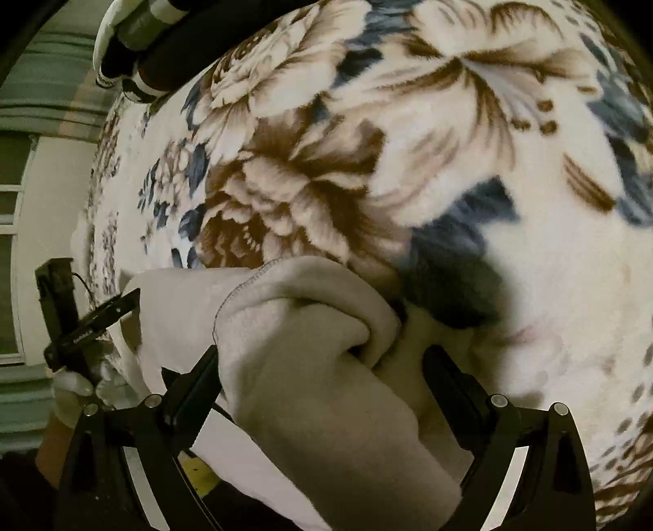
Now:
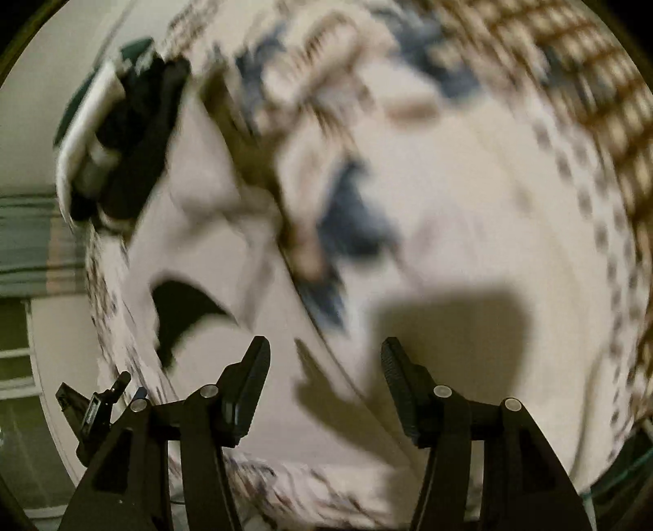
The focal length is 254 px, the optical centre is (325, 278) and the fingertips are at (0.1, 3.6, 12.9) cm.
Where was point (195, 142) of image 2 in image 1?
[284, 23]
